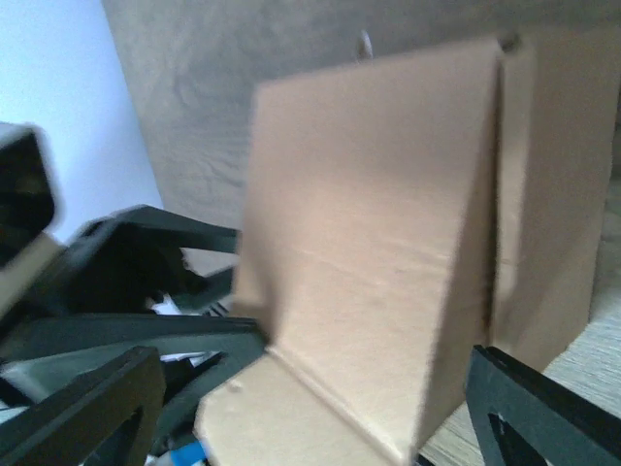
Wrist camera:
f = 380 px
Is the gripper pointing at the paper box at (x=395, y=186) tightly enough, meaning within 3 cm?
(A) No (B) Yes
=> A
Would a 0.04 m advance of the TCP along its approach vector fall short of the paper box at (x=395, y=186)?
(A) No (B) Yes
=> A
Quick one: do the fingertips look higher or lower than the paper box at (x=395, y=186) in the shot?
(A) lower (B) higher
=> A
